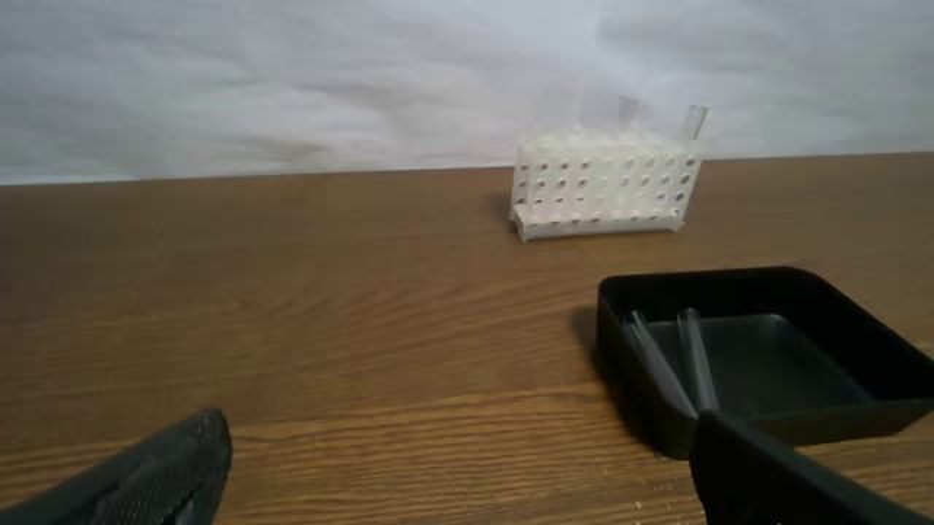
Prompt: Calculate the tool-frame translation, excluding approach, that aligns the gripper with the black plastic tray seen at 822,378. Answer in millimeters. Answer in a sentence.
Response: You'd move 253 mm to the right and 145 mm down.

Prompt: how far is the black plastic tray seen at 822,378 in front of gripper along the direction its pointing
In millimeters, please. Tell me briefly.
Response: About 197 mm, forward only.

